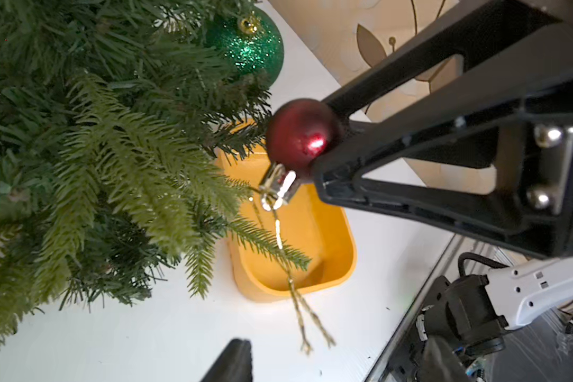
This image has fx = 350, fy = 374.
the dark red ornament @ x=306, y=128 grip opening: 22 millimeters.
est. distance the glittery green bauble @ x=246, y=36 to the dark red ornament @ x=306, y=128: 115 millimeters.
